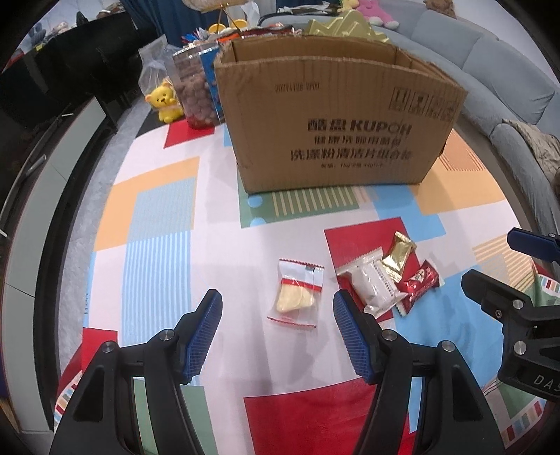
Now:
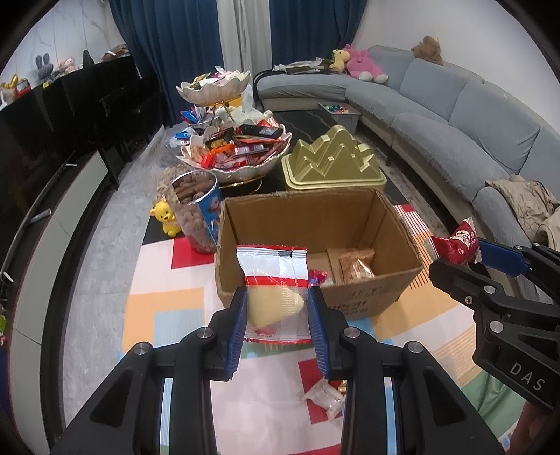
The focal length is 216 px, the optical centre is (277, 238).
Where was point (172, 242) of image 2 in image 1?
[167, 127]
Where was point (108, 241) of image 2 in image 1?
[105, 180]
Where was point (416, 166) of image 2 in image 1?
hidden
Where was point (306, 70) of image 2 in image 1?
[312, 11]
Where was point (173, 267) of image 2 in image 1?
[166, 146]
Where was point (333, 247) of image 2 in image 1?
hidden
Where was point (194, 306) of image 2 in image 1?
[186, 175]
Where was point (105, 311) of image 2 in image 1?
hidden
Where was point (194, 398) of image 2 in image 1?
on the gripper
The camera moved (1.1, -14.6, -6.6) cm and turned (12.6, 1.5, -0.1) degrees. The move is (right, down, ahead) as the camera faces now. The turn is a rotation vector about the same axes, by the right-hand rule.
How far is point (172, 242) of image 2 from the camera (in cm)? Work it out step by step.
Match in image 1: (167, 127)
Lens distortion: too large to triangulate
Depth by eye: about 43.9 cm
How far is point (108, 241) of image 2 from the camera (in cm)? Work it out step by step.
Match in image 1: (105, 180)
Lens distortion: too large to triangulate
Depth by eye: about 100.1 cm
